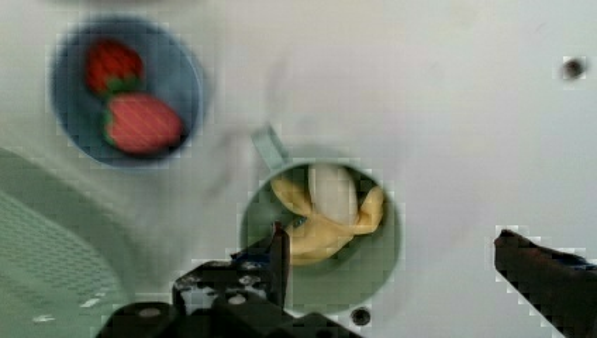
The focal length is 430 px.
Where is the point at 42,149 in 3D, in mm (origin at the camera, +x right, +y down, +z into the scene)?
(-232, -13, 385)

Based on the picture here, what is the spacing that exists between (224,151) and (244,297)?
292 mm

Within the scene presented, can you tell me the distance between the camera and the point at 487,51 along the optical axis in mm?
387

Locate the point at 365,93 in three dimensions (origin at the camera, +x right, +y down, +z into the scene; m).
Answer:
(0.052, -0.063, 0.385)

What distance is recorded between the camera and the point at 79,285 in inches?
13.44

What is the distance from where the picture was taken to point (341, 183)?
36.2cm

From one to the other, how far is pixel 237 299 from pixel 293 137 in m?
0.289

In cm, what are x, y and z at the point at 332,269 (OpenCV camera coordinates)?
(2.2, 8.9, 36.8)

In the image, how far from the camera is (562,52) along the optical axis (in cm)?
38.7

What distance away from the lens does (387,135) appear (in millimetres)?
382

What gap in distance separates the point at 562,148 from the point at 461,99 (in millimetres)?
95

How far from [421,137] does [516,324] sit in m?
0.172

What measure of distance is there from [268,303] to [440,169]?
30.4 cm

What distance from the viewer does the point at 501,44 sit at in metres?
0.388

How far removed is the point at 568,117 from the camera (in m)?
0.380

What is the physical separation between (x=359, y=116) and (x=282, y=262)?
26.9cm

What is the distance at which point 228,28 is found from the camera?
385 mm

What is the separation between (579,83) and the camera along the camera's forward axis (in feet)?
1.256
